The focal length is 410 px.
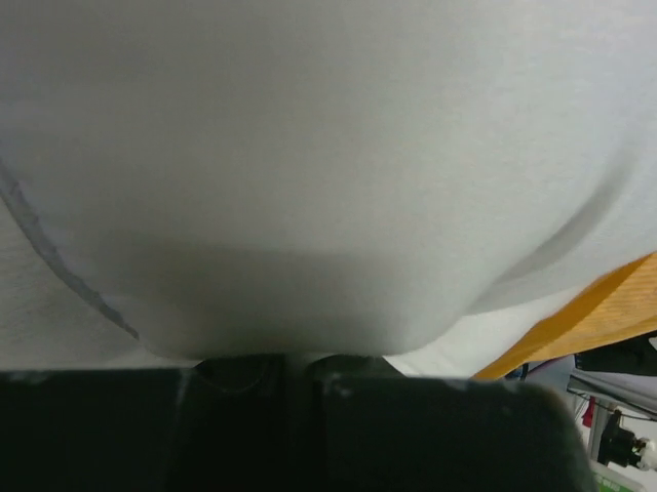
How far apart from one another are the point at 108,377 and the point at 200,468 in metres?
0.011

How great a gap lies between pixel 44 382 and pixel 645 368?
1.606ft

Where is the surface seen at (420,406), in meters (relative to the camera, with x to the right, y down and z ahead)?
(0.007, 0.012, 0.031)

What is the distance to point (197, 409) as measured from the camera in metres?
0.034

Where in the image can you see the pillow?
(329, 154)

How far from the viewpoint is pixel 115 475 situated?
1.11 inches

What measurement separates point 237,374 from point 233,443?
0.026 m

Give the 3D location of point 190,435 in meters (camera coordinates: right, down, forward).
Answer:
(-0.011, 0.015, 0.033)

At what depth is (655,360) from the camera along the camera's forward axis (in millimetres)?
371

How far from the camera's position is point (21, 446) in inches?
1.16

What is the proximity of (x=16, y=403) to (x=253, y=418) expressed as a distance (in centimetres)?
2.3

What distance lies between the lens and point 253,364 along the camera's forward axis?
0.079 m

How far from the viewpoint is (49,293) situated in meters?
0.143

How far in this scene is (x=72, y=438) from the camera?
3.0 centimetres

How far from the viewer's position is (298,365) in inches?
3.12
